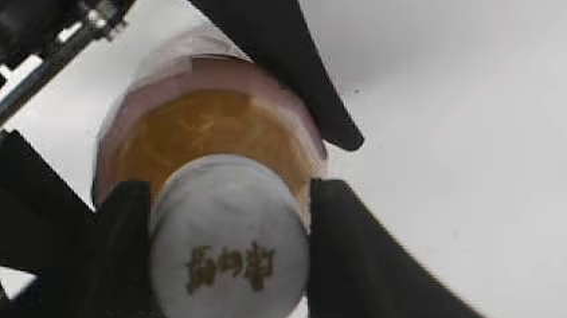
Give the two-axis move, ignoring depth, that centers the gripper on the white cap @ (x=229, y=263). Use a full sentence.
In the plane at right angles to the fingers, the tool must move to align with the white cap @ (x=229, y=263) by 0.001 meters left and 0.001 meters down.
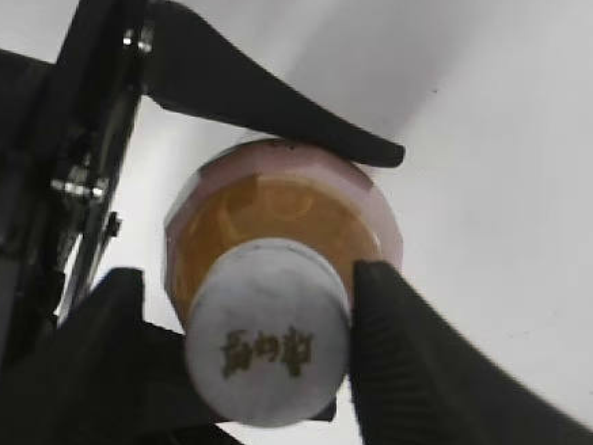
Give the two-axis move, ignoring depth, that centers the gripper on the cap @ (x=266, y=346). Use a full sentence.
In the plane at right angles to the fingers, the tool must move to align with the cap @ (x=266, y=346) by 0.003 meters right and 0.001 meters down.
